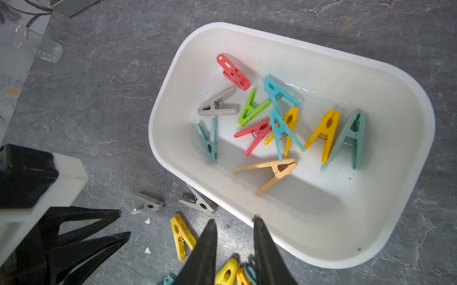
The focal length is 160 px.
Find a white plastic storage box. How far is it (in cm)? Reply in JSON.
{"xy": [330, 214], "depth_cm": 17.8}
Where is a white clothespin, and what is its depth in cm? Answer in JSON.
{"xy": [200, 203], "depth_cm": 22.0}
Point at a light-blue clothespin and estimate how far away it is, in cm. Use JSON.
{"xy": [351, 135], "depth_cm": 17.1}
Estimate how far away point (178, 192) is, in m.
0.246
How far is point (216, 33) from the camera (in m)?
0.182
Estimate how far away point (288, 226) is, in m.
0.162
